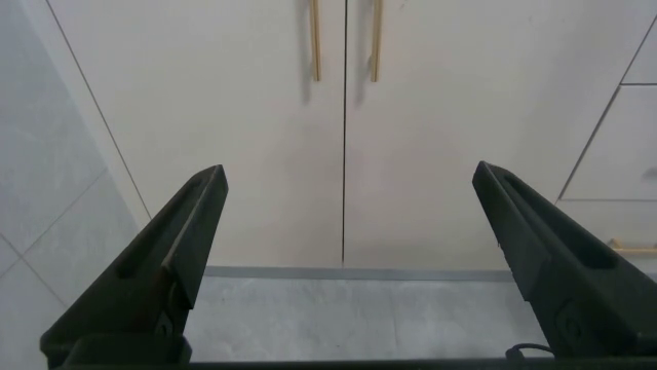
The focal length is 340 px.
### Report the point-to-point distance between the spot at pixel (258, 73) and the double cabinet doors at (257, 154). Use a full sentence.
The double cabinet doors at (257, 154) lie at a distance from the spot at pixel (258, 73) of about 14.4 centimetres.

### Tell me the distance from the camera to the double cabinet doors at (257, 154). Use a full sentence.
The estimated depth of the double cabinet doors at (257, 154) from the camera is 58.4 centimetres.

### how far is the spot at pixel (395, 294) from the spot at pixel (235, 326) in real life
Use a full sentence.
The distance from the spot at pixel (235, 326) to the spot at pixel (395, 294) is 40.0 centimetres.

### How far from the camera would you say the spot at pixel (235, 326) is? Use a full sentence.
Relative to the camera, the spot at pixel (235, 326) sits at a depth of 78.3 centimetres.

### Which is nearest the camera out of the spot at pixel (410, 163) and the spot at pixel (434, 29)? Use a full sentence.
Looking at the spot at pixel (410, 163) and the spot at pixel (434, 29), the camera sits closer to the spot at pixel (434, 29).

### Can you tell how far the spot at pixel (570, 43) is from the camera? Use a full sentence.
The camera sees the spot at pixel (570, 43) at a depth of 45.5 centimetres.

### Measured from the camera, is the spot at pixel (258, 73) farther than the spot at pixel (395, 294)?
no

